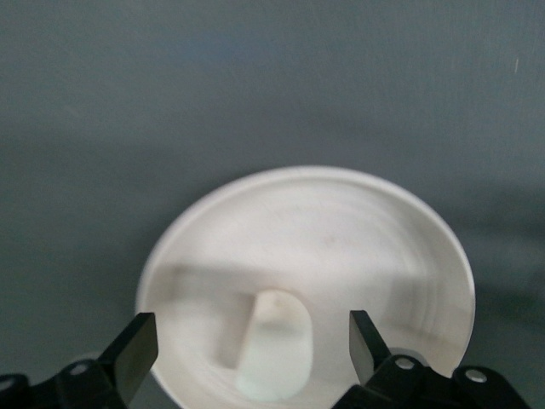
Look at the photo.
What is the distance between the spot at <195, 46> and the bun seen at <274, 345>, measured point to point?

About 178 millimetres.

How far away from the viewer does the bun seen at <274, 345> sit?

About 205 millimetres.

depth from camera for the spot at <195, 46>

About 171 millimetres.

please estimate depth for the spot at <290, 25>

About 168 millimetres.

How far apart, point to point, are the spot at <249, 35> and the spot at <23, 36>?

About 117 millimetres.

